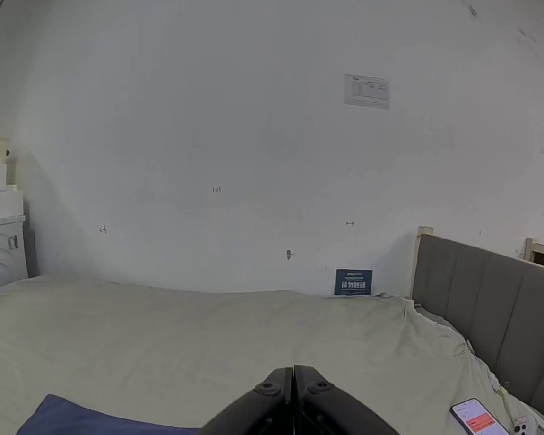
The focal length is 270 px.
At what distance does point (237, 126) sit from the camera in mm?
1195

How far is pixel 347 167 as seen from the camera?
1174 mm

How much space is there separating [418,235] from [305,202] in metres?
0.545

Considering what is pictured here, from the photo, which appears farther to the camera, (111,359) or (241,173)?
(241,173)

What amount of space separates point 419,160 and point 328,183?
0.470 m

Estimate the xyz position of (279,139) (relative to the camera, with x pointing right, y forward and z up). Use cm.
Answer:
(2.8, 118.7, 35.5)

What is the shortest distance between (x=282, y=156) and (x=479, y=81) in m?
1.217

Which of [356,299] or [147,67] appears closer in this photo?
[356,299]

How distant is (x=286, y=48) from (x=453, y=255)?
3.840ft

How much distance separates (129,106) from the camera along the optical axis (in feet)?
4.006

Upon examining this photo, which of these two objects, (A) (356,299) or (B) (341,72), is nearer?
(A) (356,299)

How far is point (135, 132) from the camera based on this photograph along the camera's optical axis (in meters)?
1.226

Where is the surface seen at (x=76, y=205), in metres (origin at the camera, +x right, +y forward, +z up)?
(-1.101, 1.268, 0.104)

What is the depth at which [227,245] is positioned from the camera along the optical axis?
122.2cm

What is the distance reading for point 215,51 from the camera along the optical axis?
3.869 feet

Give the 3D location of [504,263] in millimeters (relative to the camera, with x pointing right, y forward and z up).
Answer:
(604, 515, -101)

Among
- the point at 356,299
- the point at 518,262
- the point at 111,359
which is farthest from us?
the point at 356,299

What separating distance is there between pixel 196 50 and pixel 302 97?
1.965ft

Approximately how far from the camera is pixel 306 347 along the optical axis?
2.231 feet

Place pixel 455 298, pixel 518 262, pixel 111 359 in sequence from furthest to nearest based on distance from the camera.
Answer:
pixel 455 298, pixel 111 359, pixel 518 262

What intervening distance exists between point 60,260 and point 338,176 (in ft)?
5.336

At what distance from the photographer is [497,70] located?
3.518ft

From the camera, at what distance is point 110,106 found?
1227 millimetres
